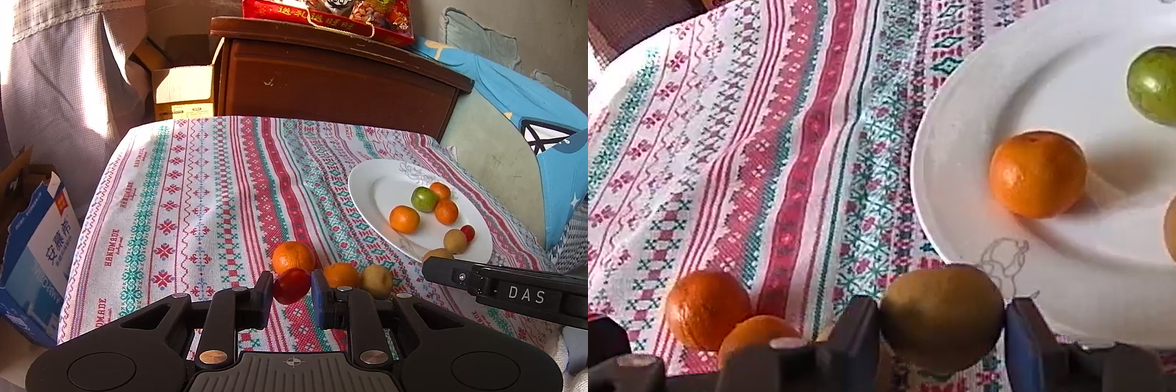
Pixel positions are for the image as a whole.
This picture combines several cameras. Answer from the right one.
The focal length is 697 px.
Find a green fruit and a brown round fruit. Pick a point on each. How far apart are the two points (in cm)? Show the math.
Green fruit: at (1168, 84), depth ≈ 24.4 cm
Brown round fruit: at (942, 318), depth ≈ 13.3 cm
Difference in the image plane ≈ 10.1 cm
Depth difference = 24.4 - 13.3 = 11.1 cm
Distance = √(difference in the image plane² + depth difference²) = √(10.1² + 11.1²) = 15.0 cm
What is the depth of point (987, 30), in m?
0.345
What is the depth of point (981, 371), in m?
0.208
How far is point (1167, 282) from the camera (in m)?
0.199
